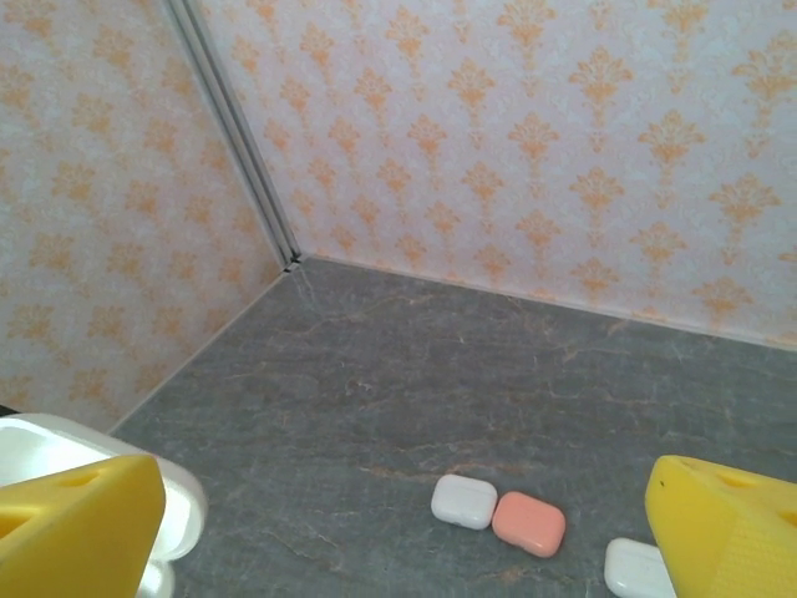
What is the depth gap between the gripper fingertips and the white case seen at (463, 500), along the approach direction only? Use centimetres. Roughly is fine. 25 centimetres.
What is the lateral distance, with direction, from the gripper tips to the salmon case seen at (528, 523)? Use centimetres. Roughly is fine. 11 centimetres right.
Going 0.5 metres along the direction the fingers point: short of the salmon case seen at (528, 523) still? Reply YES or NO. NO.
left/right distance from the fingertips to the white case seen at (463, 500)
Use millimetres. 56 millimetres right.
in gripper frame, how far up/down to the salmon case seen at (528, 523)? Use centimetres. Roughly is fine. 29 centimetres down.
